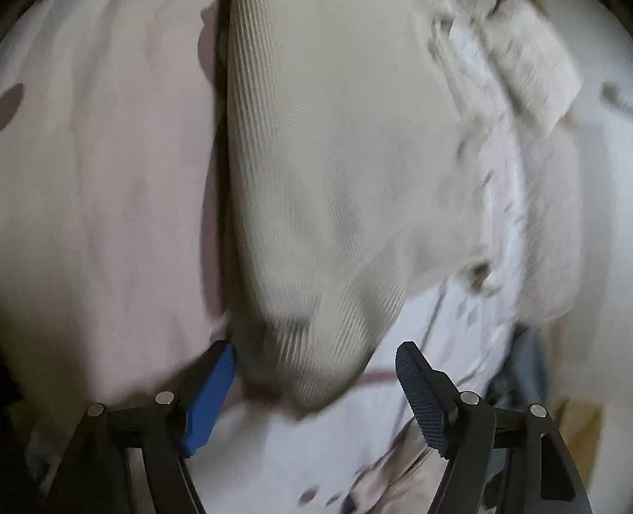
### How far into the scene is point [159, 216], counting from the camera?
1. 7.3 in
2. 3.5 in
2

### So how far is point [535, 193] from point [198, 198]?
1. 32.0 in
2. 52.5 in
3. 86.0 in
1

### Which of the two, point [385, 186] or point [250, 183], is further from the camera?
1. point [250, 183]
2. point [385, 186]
2

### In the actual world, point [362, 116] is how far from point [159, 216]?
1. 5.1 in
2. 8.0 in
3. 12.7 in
1

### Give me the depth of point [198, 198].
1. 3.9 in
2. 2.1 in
1

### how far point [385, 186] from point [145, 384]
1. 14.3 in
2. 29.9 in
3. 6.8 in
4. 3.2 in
3

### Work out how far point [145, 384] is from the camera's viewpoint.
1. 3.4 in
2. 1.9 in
1

